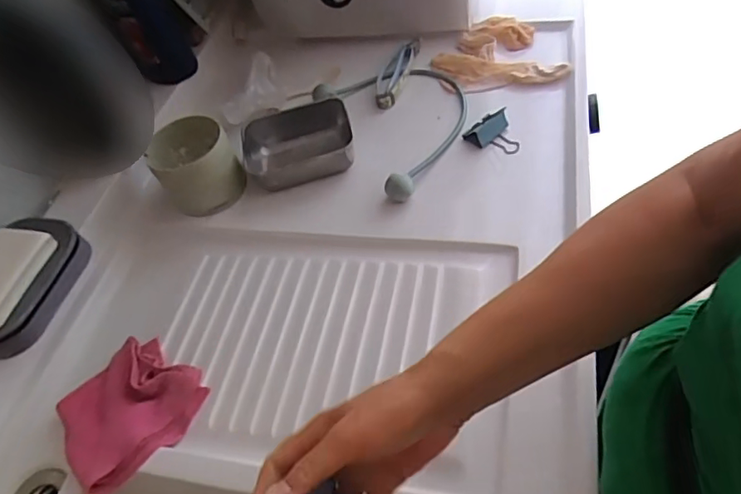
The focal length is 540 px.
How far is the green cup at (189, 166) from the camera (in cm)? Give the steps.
Edges: (169, 123), (224, 208)
True size ≈ 12.5 cm
Apparent size = sqrt((224 - 169)^2 + (208 - 123)^2) = 101 px
Depth = focal length * true size / apparent size = 540 * 12.5 / 101 = 66.8 cm
